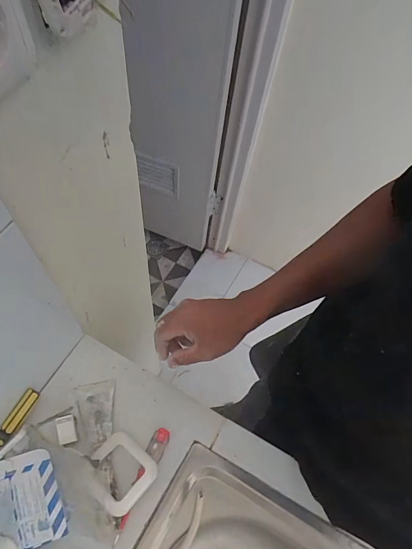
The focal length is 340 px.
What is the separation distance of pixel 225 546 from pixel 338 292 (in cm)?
40.6

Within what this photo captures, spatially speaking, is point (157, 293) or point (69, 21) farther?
point (157, 293)

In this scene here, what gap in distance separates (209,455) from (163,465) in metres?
0.064

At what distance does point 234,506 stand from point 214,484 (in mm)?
37

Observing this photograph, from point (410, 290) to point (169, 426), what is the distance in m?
0.332

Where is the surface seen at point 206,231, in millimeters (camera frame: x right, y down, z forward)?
(-12, -174, 1574)

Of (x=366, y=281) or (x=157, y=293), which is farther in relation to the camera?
(x=157, y=293)

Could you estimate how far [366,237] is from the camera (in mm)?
422

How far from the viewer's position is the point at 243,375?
85.2 cm

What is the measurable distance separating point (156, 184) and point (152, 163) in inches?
3.21

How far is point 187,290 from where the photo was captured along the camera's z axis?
5.040ft

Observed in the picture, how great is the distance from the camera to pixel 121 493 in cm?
38.1

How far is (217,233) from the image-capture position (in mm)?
1594

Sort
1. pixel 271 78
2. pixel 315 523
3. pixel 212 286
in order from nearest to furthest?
1. pixel 315 523
2. pixel 271 78
3. pixel 212 286

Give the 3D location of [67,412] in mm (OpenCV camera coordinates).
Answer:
(-201, 202, 441)

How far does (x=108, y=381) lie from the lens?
18.61 inches

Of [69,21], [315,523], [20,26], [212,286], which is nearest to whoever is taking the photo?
[20,26]

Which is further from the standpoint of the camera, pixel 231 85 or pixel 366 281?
pixel 231 85

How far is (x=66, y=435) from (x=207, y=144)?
111.0 cm

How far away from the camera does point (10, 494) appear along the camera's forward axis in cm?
33.9

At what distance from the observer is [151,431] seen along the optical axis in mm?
439

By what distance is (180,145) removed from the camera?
1.253m

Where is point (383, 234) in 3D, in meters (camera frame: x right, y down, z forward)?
(0.187, -0.037, 0.413)
